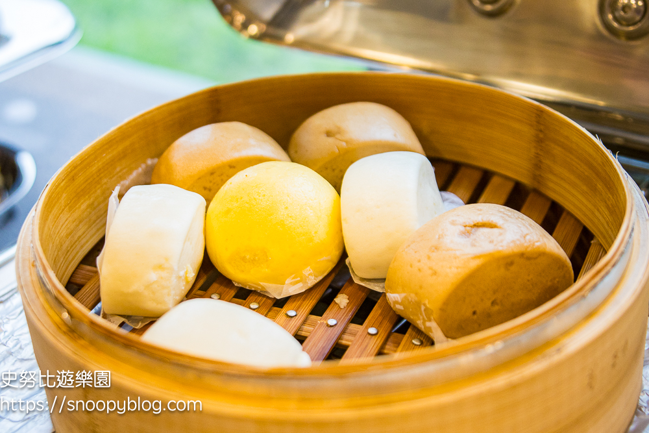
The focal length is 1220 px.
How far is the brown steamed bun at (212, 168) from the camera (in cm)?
53.8
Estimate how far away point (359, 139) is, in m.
0.553
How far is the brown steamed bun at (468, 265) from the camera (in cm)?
47.7
